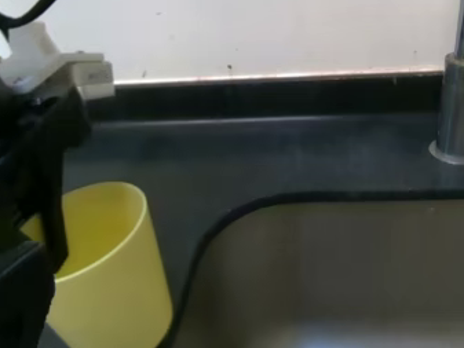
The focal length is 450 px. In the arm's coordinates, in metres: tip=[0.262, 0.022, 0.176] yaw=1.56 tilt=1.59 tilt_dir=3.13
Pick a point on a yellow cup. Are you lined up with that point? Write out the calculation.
Yellow cup: pixel (109, 315)
Where the gripper would land if lowered straight down: below the image
Offset right in the image: about -0.090 m
Offset up in the image: about 0.070 m
Image right, in the arm's axes = (cos(yaw), sin(yaw)) = (cos(1.56), sin(1.56)) = (0.011, 1.000)
Image up, in the arm's axes = (-sin(yaw), cos(yaw)) = (-1.000, 0.011)
Move = offset right * image right + offset up * image up = -0.090 * (0.011, 1.000) + 0.070 * (-1.000, 0.011) = (-0.071, -0.089) m
New position = tip + move = (0.262, 0.022) + (-0.071, -0.089) = (0.191, -0.067) m
Length of the move = sqrt((-0.071)^2 + (-0.089)^2) = 0.114 m
Lined up (within 0.02 m)? 0.114 >= 0.02, so no
